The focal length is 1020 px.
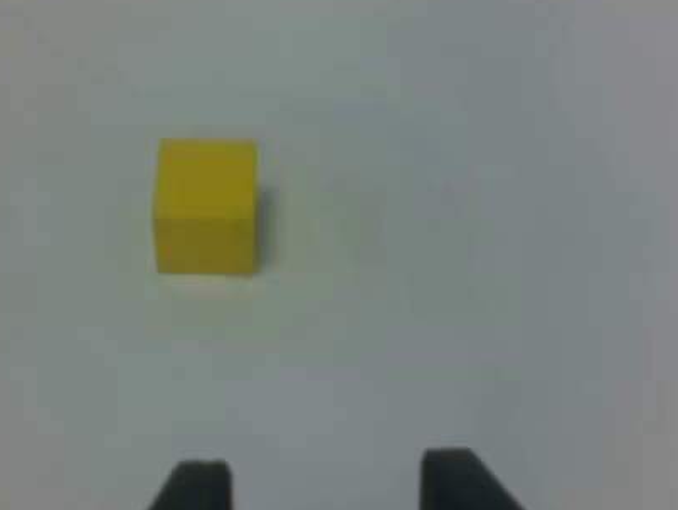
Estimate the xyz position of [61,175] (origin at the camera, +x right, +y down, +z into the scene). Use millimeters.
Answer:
(-121, -35, 442)

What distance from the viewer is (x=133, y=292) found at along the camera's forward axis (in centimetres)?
41.0

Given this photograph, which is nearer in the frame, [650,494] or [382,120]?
[650,494]

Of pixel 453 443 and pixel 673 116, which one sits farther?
pixel 673 116

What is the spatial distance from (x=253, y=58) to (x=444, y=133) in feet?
0.330

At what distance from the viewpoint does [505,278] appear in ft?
1.416

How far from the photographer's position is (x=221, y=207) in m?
0.391

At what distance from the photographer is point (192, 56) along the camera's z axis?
0.493 metres

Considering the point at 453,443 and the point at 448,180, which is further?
the point at 448,180

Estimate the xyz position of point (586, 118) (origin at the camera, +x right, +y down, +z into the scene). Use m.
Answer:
(0.116, -0.064, 0.491)

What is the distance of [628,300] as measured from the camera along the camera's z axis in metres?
0.431

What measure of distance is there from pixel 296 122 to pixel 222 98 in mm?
37

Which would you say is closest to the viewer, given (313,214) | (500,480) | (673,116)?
(500,480)

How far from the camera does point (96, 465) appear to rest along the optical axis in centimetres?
36.5

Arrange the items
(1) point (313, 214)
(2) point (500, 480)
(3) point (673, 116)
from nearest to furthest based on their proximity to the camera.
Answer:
(2) point (500, 480) < (1) point (313, 214) < (3) point (673, 116)

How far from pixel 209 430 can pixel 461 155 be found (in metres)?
0.177

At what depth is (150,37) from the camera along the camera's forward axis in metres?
0.498

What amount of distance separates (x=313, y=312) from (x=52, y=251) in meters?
0.111

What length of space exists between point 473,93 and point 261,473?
0.725ft

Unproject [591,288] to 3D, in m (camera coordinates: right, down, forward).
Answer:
(0.104, 0.014, 0.433)

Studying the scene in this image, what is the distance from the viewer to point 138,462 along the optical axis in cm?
36.7

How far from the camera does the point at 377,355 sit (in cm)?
40.4

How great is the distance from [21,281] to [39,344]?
31 mm
